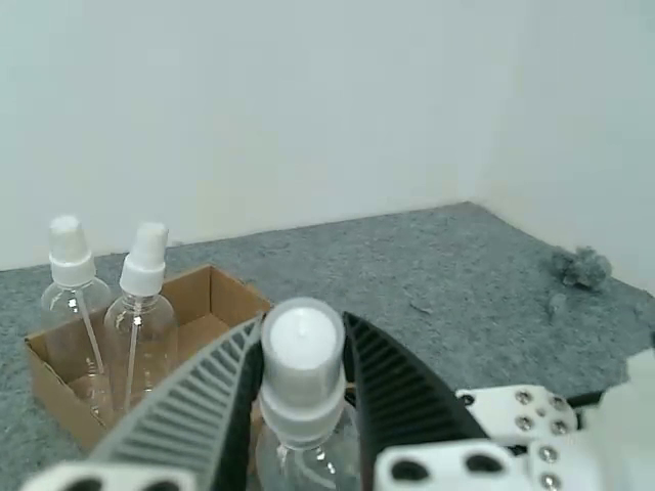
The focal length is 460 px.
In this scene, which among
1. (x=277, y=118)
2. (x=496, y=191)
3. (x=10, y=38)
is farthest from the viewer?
(x=496, y=191)

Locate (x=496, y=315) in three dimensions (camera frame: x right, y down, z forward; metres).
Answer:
(0.216, 0.085, 0.587)

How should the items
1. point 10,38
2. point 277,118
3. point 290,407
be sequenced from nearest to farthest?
point 290,407
point 10,38
point 277,118

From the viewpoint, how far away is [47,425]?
0.377 meters

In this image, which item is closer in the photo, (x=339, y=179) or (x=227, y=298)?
(x=227, y=298)

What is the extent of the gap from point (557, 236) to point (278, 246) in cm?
51.8

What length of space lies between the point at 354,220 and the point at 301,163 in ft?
0.469

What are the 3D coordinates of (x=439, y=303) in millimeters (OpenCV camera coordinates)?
(145, 70, 594)

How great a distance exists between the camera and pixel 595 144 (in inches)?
29.68

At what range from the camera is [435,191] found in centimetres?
87.4

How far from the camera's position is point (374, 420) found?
3.58 inches

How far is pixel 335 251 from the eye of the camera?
26.21 inches

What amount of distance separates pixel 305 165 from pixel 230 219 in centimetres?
13.8

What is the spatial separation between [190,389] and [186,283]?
392 millimetres

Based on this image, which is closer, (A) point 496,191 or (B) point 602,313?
(B) point 602,313

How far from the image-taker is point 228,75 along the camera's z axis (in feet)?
1.891

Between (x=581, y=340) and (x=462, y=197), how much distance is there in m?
0.410

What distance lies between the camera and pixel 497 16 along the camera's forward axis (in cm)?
73.3

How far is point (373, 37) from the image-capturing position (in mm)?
640

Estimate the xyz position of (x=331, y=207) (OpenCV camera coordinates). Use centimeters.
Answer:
(0.8, -6.8, 75.6)

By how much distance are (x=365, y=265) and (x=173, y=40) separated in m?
0.365

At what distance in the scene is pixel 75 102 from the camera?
507 mm

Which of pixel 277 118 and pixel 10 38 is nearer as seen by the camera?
pixel 10 38
